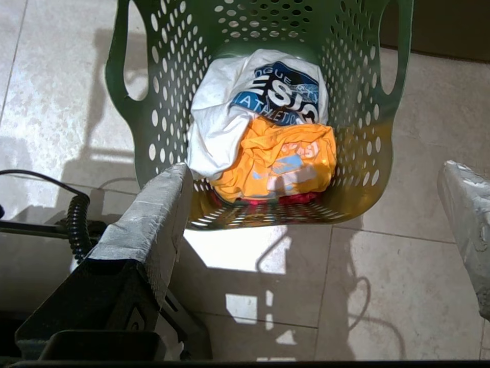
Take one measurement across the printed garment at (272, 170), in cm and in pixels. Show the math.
Actual size: about 12.0 cm
Edges: (270, 122), (274, 198)
Size in the image = sqrt((274 - 270)^2 + (198 - 122)^2) = 76 px
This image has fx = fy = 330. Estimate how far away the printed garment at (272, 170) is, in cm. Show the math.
Depth = focal length * actual size / size in the image = 330 * 12.0 / 76 = 52.1 cm
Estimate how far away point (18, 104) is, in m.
0.632
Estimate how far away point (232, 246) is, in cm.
64.0
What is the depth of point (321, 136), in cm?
53.6
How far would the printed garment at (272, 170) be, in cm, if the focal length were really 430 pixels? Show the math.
Depth = focal length * actual size / size in the image = 430 * 12.0 / 76 = 67.9 cm
